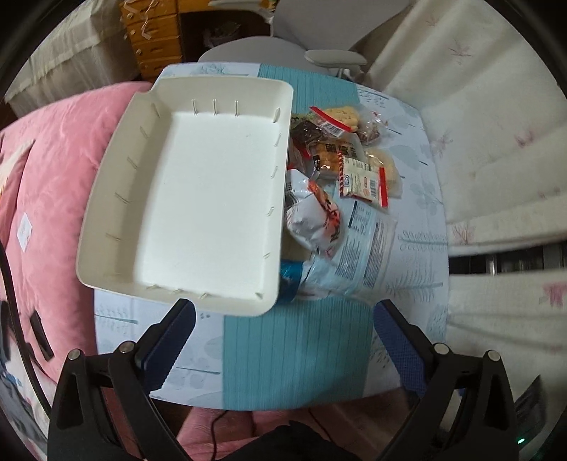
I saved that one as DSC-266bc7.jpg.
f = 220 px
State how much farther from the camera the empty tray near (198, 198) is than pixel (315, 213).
7.9cm
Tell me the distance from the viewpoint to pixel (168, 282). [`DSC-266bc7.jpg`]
27.6cm
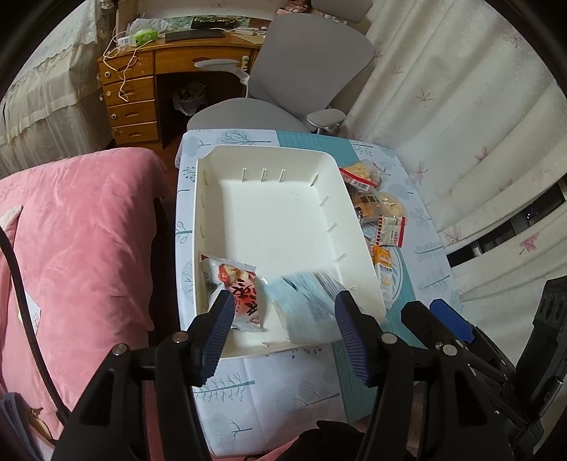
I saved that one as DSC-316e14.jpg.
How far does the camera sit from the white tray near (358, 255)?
33.1cm
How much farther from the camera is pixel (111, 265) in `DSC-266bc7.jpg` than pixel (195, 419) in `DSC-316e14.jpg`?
20.6cm
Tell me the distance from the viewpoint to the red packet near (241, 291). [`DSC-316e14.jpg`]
27.8cm
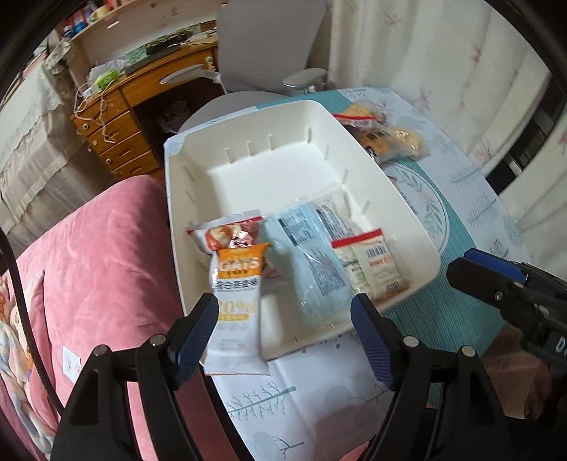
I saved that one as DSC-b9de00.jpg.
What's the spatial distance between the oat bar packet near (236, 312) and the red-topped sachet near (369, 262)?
15.2cm
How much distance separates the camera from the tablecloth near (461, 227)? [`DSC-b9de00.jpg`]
29.0cm
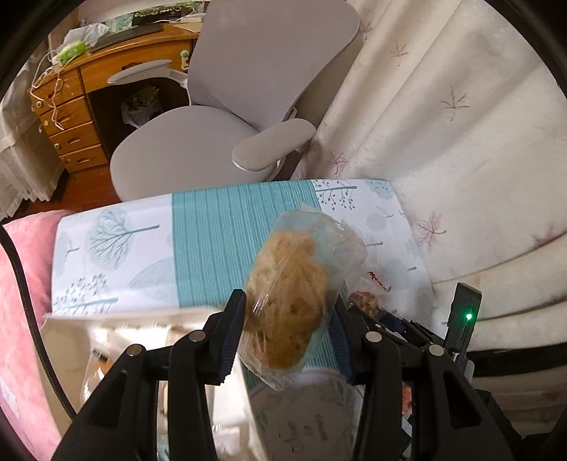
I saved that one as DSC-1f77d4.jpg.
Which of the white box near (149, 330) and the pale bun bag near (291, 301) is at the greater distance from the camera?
the white box
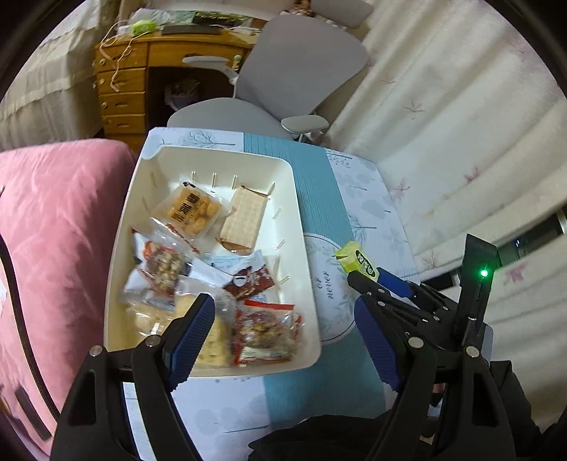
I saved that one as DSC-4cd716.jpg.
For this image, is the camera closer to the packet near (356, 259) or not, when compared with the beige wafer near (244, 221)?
yes
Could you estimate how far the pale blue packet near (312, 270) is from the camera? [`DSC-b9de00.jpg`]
24.1cm
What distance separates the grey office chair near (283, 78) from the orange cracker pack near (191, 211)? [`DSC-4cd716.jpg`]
74.0cm
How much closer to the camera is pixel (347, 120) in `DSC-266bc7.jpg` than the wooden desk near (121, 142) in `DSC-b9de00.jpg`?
56.5cm
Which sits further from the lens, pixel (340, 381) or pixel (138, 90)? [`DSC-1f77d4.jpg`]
pixel (138, 90)
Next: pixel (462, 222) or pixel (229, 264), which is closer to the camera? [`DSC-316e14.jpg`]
pixel (229, 264)
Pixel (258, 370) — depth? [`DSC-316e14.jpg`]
28.0cm
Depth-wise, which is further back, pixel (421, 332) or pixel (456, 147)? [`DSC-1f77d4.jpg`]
pixel (456, 147)
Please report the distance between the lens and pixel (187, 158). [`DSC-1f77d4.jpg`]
54.9cm
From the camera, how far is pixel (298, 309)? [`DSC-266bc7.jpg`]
30.2cm
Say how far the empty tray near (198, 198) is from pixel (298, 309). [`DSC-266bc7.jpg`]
21.8cm
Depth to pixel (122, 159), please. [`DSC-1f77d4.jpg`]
49.9cm
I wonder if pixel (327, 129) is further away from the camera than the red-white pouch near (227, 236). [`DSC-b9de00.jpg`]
yes
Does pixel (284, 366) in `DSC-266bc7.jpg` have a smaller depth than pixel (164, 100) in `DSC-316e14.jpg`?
yes
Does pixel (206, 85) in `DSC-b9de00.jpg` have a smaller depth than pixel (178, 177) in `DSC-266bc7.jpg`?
no
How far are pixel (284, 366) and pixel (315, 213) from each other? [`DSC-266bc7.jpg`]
22.3cm
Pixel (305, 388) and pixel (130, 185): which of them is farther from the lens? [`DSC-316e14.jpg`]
pixel (130, 185)
